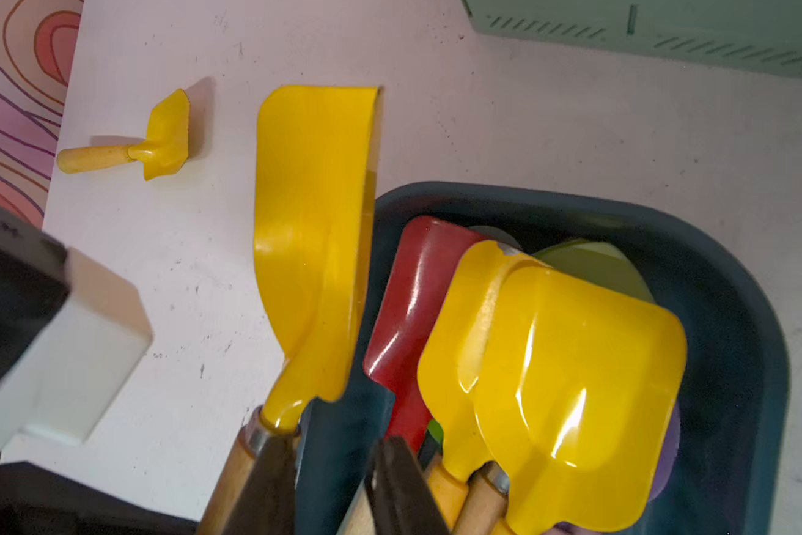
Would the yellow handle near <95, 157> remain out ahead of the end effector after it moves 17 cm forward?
yes

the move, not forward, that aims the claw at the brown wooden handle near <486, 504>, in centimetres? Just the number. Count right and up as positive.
6.3, -9.7

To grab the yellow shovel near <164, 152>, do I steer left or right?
left

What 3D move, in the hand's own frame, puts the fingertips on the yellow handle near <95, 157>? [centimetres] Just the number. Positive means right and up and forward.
-26.3, -4.4, 35.2

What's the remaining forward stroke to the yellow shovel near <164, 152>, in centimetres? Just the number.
30.8

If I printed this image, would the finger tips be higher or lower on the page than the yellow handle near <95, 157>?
lower

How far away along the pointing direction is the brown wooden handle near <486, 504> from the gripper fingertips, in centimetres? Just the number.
5.0

